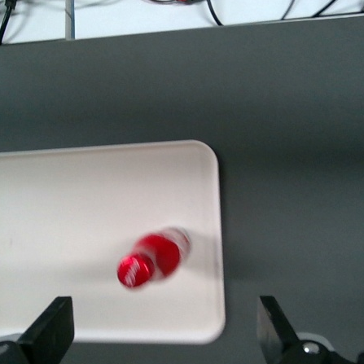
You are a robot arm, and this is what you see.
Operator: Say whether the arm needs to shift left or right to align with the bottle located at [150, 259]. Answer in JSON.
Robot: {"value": "left"}
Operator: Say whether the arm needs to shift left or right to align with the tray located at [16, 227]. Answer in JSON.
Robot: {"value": "left"}
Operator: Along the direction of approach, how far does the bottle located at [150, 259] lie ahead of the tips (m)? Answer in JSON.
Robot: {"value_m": 0.114}
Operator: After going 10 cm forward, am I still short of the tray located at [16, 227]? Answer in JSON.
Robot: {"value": true}
